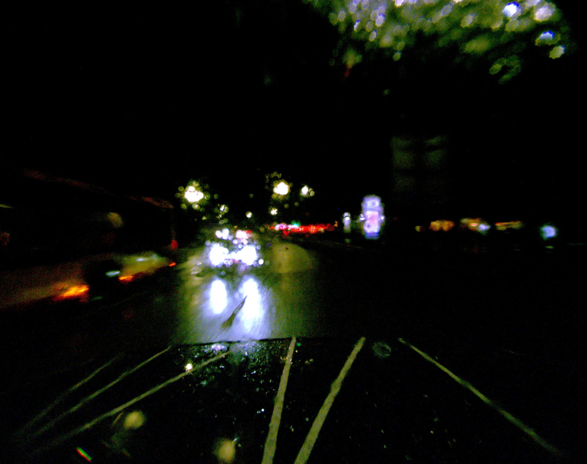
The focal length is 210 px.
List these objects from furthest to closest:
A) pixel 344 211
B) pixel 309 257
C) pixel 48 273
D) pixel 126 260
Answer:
pixel 344 211 > pixel 309 257 > pixel 126 260 > pixel 48 273

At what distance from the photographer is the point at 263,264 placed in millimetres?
11791

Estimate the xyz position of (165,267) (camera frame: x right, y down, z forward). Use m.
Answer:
(-4.86, 1.25, 7.76)

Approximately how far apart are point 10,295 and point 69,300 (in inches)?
37.2

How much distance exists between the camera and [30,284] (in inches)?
148

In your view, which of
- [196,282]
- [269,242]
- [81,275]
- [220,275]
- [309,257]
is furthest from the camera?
[269,242]

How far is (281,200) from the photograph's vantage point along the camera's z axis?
48.4 metres

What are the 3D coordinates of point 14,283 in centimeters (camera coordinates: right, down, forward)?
(-481, 83, 354)

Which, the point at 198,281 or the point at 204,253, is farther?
the point at 204,253

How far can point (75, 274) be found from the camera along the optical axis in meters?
4.55

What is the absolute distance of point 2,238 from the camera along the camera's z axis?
4.06 meters

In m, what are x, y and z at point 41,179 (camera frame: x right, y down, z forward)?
(-5.15, -1.11, 4.19)

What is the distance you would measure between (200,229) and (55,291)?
72.8 m

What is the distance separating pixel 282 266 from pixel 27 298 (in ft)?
26.6

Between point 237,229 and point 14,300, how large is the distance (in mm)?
6213

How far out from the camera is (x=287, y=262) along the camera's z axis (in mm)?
11858

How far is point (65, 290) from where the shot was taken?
170 inches

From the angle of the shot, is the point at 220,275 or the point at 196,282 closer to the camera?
the point at 196,282

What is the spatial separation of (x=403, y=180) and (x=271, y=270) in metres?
6.86

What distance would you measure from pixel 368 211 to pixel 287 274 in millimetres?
10656

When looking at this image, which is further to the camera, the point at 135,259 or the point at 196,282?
the point at 196,282

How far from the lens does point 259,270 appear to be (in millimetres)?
9918

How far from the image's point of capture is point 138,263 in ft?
21.0
